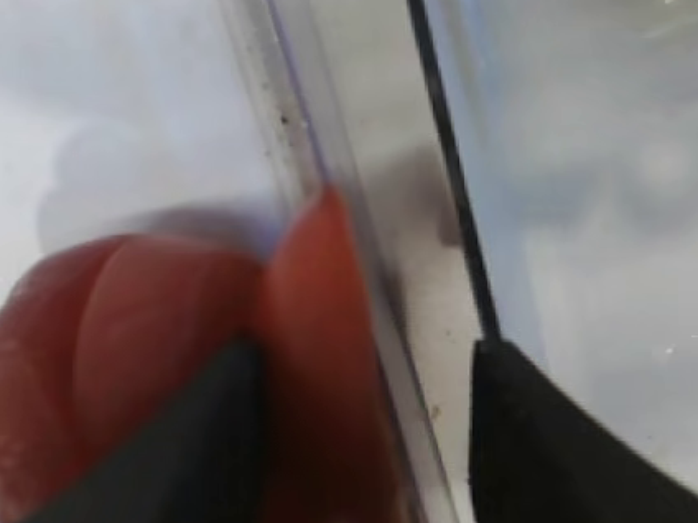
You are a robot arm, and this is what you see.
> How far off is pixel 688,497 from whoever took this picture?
roughly 7.7 centimeters
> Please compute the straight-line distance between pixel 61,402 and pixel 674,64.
roughly 11.5 centimeters
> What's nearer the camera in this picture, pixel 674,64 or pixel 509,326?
pixel 674,64
